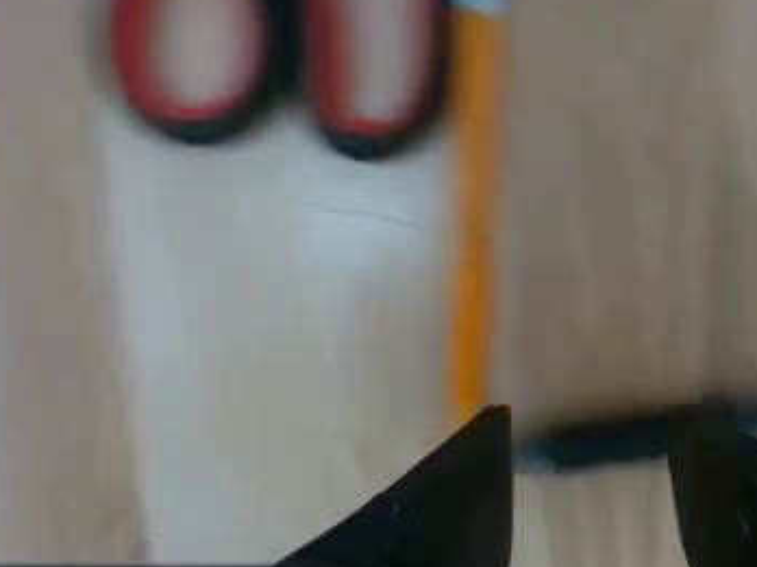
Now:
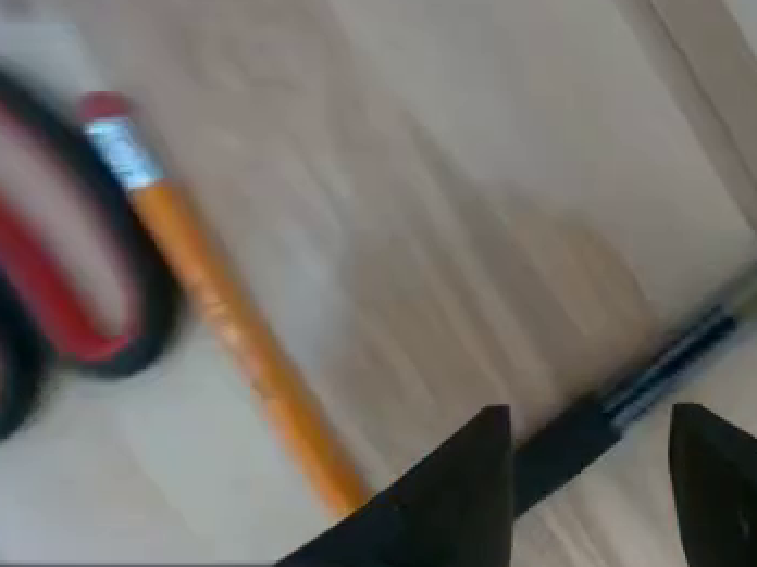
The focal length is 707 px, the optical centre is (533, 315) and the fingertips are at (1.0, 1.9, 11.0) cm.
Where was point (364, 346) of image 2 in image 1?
[565, 257]
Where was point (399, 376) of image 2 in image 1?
[579, 297]
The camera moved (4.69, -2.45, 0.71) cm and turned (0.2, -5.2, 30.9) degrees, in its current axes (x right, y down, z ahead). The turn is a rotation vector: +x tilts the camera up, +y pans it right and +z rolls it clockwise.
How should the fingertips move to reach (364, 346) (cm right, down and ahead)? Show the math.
Same point in image 1: (565, 257)
Lens distortion: small
Corrected for the turn = (565, 257) rotated by (-0.2, 5.2, -30.9) degrees = (593, 234)
Disparity in x = 593 − 364 = 229 px
Pixels from centre = 593 − 533 = 60 px
Depth = (focal length × move right − pixels from centre × move ahead) / disparity = (707 × 4.69 − 60 × 0.71) / 229 = (3315.83 − 42.6) / 229 = 3273.23 / 229 = 14.3 cm
Right of the camera = (x − centre x) × depth / focal length = (364 − 533) × 14.3 / 707 = -3.4 cm
Down from the camera = (y − centre y) × depth / focal length = (346 − 315) × 14.3 / 707 = 0.6 cm
Offset = (right, down, depth) − fingertips = (-3.4, 0.6, 14.3) − (1.0, 1.9, 11.0) = (-4.4, -1.3, 3.3) cm
Is that point where the fingertips would close? no
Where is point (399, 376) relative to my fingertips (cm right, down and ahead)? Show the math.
Same point in image 1: (579, 297)
Lens distortion: small
Corrected for the turn = (579, 297) rotated by (-0.2, 5.2, -30.9) degrees = (626, 261)
Disparity in x = 626 − 399 = 227 px
Pixels from centre = 626 − 533 = 93 px
Depth = (focal length × move right − pixels from centre × move ahead) / disparity = (707 × 4.69 − 93 × 0.71) / 227 = (3315.83 − 66.03) / 227 = 3249.8 / 227 = 14.3 cm
Right of the camera = (x − centre x) × depth / focal length = (399 − 533) × 14.3 / 707 = -2.7 cm
Down from the camera = (y − centre y) × depth / focal length = (376 − 315) × 14.3 / 707 = 1.2 cm
Offset = (right, down, depth) − fingertips = (-2.7, 1.2, 14.3) − (1.0, 1.9, 11.0) = (-3.7, -0.7, 3.3) cm
Is that point where the fingertips would close? no
